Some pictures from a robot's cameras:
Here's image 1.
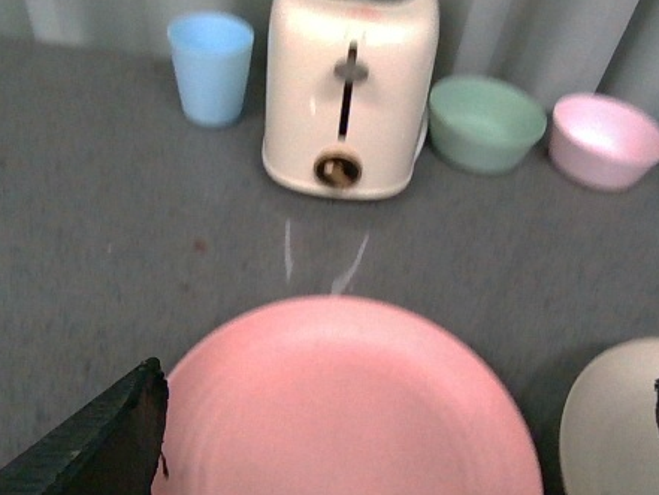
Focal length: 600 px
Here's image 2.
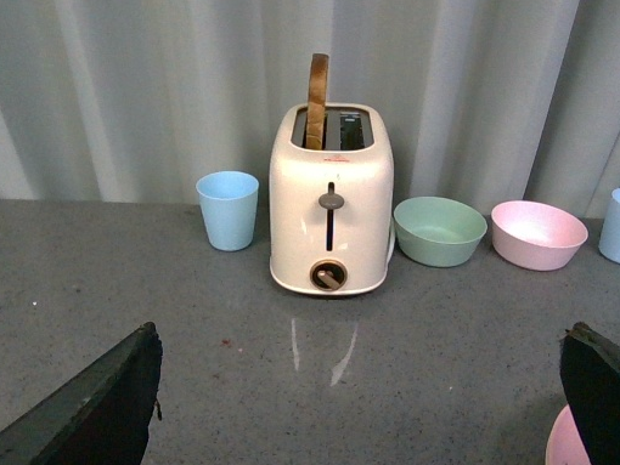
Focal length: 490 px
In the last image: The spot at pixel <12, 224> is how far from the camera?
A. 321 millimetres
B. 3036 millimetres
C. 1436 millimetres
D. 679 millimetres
D.

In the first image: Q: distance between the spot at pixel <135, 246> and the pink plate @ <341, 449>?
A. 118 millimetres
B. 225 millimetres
B.

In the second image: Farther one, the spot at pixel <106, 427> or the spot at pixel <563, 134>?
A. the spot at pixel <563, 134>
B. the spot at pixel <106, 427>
A.

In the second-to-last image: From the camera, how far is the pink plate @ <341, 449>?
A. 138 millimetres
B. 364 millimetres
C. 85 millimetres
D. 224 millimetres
B.

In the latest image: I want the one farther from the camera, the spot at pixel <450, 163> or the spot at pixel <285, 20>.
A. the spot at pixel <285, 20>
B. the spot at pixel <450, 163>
B.

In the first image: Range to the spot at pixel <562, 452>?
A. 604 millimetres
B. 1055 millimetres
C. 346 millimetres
C.

